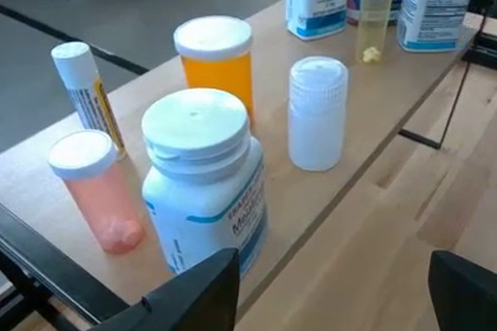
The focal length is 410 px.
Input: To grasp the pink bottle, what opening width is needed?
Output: 0.9 in.
